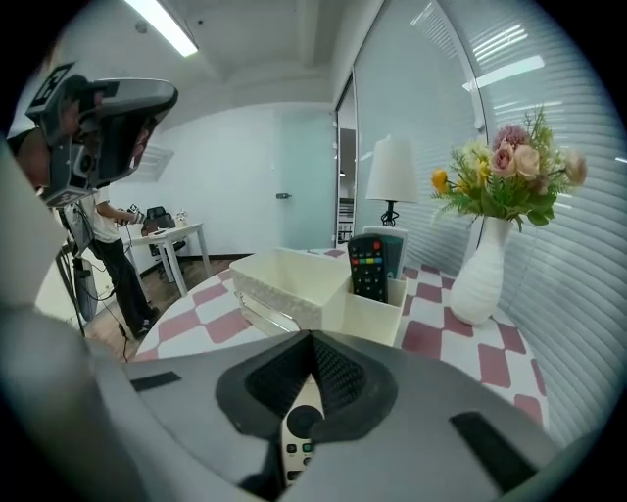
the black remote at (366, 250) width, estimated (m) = 0.04
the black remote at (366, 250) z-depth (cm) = 17
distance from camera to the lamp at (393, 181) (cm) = 34
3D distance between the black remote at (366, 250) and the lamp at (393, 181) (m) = 0.29
